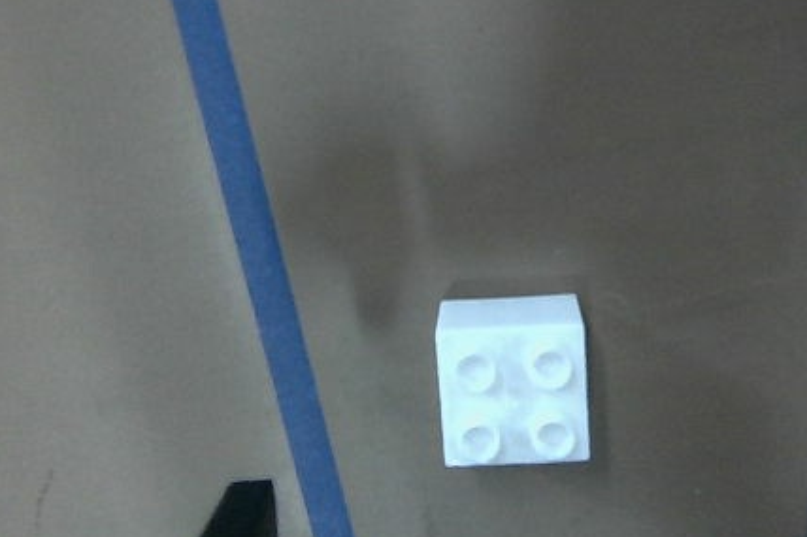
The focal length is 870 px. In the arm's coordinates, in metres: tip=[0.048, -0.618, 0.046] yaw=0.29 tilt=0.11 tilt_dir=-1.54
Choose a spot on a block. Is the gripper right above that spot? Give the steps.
Block: at (513, 379)
Spot straight below the gripper: (541, 414)
Offset right in the picture ≈ -0.006 m
Offset up in the picture ≈ 0.007 m
Picture right, in the arm's axes = (cos(yaw), sin(yaw)) = (cos(0.29), sin(0.29)) = (0.958, 0.286)
Picture up, in the arm's axes = (-sin(yaw), cos(yaw)) = (-0.286, 0.958)
Move = offset right × picture right + offset up × picture up = -0.006 × (0.958, 0.286) + 0.007 × (-0.286, 0.958) = (-0.008, 0.005) m
New position = tip + move = (0.048, -0.618) + (-0.008, 0.005) = (0.040, -0.613) m
Distance to move = √((-0.008)² + 0.005²) = 0.009 m
Lined up (within 0.02 m)? 0.009 < 0.02, so yes
